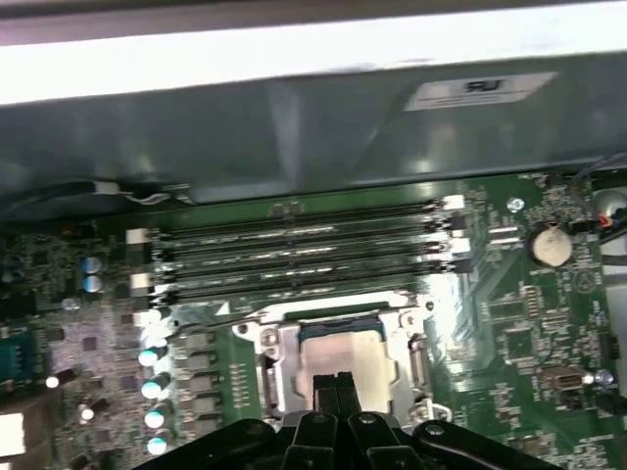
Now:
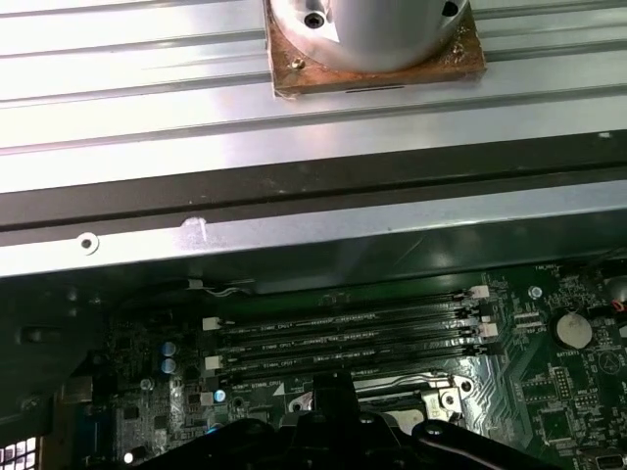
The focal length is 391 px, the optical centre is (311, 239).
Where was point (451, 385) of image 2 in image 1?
[413, 304]
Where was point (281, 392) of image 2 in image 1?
[225, 311]
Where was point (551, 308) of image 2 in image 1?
[530, 223]
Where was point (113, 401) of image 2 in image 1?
[33, 322]
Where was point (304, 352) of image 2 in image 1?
[251, 268]
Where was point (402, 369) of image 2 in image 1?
[360, 287]
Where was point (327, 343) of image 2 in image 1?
[278, 258]
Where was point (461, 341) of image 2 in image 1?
[428, 257]
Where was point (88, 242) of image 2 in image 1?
out of view
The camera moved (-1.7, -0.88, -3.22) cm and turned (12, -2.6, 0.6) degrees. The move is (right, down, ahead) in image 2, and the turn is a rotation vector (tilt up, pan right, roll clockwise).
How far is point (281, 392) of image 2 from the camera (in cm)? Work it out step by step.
Same point in image 1: (225, 311)
Lens distortion: small
With the camera's turn undone = (225, 311) rotated by (-12, 2.6, -0.6) degrees = (240, 400)
Disparity in x = 240 - 281 = -41 px
Pixels from centre = 240 - 311 = -71 px
Depth = (focal length * move right - pixels from centre * move ahead) / disparity = (391 * (-1.7) - (-71) * (-3.22)) / (-41) = (-664.7 - 228.62) / (-41) = -893.32 / (-41) = 21.8 cm
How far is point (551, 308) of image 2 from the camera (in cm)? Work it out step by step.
Same point in image 1: (530, 223)
Lens distortion: small
With the camera's turn undone = (530, 223) rotated by (-12, 2.6, -0.6) degrees = (557, 304)
Disparity in x = 557 - 551 = 6 px, too small to triangulate
Estimated depth ~ 22.6 cm
